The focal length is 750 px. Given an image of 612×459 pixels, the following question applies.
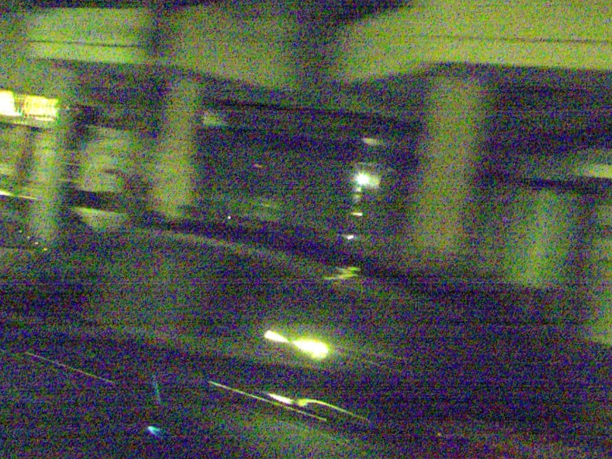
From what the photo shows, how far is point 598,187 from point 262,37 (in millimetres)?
4297

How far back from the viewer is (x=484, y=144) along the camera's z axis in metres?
10.1

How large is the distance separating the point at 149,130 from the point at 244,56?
6.39 ft

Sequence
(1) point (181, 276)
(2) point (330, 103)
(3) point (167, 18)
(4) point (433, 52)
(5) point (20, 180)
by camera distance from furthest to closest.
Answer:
(5) point (20, 180) → (2) point (330, 103) → (3) point (167, 18) → (4) point (433, 52) → (1) point (181, 276)

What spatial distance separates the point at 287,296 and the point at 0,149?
1336cm

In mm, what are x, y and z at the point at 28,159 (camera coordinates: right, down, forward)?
(-4837, -1182, 13884)

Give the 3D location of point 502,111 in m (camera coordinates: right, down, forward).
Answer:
(2.69, -1.55, 9.98)

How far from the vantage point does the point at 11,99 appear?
13854 millimetres

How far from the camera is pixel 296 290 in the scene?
2.39m

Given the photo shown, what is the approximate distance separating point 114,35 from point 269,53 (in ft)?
6.02

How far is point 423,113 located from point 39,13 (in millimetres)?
4984

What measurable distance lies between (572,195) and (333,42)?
3.48m

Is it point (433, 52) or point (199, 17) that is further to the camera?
point (199, 17)

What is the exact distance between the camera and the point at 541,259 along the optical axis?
379 inches

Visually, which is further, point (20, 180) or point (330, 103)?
point (20, 180)

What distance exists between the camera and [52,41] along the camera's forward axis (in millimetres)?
9835

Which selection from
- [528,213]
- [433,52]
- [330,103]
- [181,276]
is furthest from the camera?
[528,213]

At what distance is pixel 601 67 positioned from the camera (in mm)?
5546

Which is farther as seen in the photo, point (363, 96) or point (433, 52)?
point (363, 96)

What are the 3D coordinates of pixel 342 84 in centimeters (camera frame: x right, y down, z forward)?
(44, -164, 884)

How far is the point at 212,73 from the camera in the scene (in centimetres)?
868

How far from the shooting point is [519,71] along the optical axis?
6.10 meters

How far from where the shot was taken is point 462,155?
667cm
